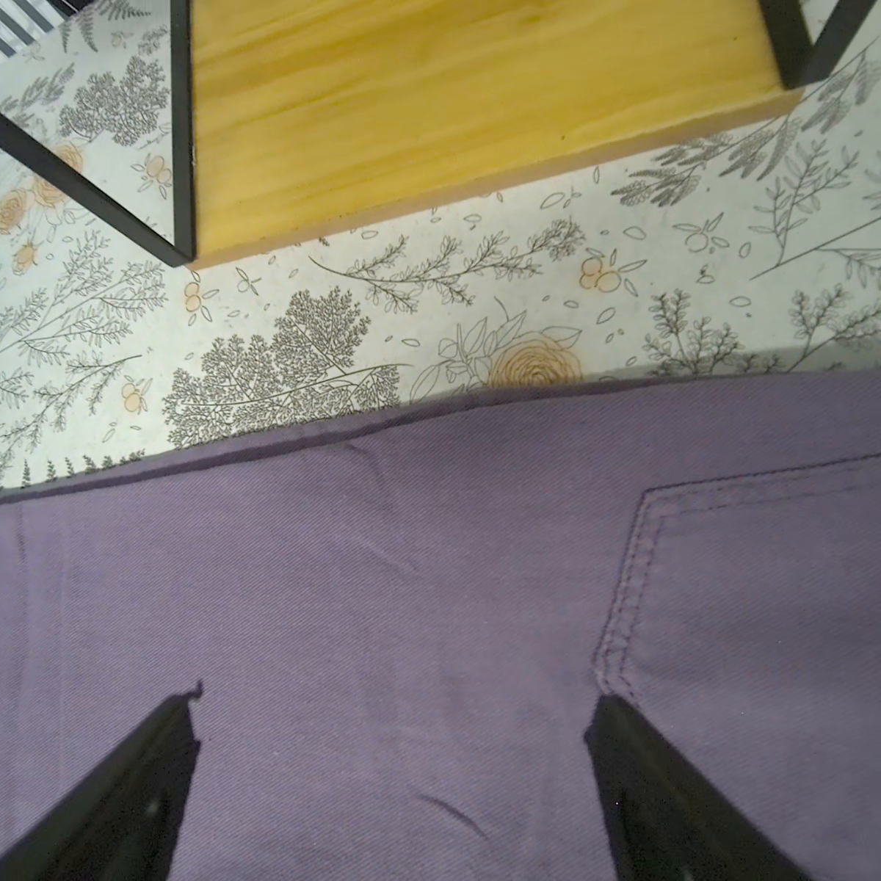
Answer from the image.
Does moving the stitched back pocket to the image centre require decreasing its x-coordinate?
yes

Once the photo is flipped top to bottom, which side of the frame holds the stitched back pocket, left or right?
right

